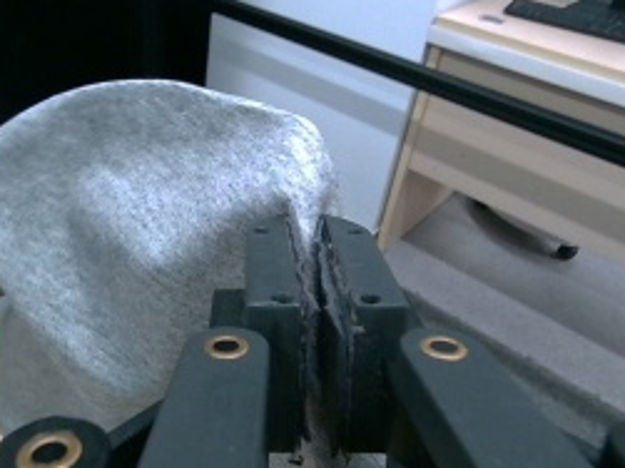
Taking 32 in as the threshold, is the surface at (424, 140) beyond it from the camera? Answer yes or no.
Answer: yes
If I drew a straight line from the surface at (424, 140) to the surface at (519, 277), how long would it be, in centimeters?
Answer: About 57.0 cm apart.
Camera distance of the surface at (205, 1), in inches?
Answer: 50.8 in or so.
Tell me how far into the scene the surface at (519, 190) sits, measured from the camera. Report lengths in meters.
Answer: Roughly 1.385 m.
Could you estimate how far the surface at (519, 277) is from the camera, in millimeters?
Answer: Around 1736 mm.
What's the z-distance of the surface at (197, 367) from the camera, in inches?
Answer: Looks like 2.6 in.
